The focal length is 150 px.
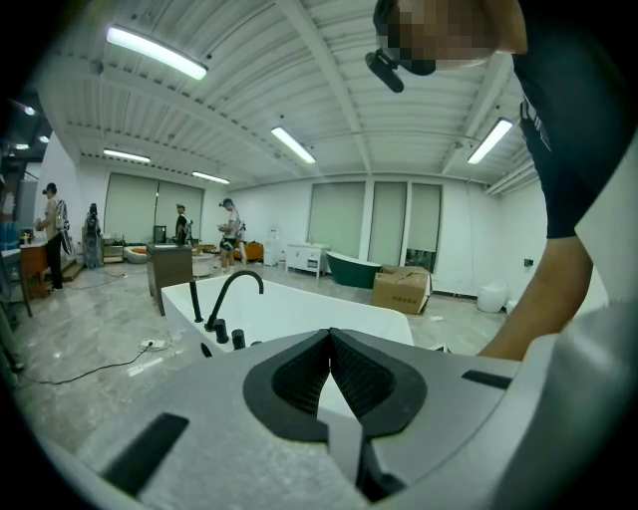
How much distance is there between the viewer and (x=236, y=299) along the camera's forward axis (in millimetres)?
1173

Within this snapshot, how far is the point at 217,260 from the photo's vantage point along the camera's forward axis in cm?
419.8

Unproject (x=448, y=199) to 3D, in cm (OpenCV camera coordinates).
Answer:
(286.4, -127.1, 274.8)

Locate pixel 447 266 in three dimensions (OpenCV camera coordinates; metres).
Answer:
(2.836, 0.261, 2.868)

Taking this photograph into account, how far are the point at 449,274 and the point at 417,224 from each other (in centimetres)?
138.2

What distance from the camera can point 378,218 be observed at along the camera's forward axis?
350.1cm

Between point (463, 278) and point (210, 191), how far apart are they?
8324mm

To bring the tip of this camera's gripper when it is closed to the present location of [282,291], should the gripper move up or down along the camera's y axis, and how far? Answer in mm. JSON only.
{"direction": "down", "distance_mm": 221}

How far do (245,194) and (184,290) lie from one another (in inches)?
204.64

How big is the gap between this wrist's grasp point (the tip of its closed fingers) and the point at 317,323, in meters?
0.969

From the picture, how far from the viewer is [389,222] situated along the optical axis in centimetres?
341.2

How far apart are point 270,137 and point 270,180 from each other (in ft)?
6.662

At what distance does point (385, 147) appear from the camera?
2441 mm

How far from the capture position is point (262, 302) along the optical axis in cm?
115.1

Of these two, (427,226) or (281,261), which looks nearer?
(427,226)

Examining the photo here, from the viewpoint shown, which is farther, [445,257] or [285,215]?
[285,215]

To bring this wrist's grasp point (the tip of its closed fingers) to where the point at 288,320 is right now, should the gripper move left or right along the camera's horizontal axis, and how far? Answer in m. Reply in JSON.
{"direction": "left", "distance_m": 0.266}

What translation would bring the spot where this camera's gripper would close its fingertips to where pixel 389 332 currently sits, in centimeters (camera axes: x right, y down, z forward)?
(39.0, 41.1, 69.4)

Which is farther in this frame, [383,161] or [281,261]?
[281,261]

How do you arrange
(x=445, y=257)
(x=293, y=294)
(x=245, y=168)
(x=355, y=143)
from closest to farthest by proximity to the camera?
(x=293, y=294)
(x=355, y=143)
(x=445, y=257)
(x=245, y=168)

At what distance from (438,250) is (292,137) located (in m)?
3.688

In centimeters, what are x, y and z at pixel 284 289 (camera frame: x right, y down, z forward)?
(-28.7, 25.9, 109.5)

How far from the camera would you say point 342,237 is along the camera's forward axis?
383.6 cm

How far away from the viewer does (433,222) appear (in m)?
2.999

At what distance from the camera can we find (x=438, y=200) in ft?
9.513

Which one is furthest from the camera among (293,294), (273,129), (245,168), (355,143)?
(245,168)

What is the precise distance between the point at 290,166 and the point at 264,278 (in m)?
2.754
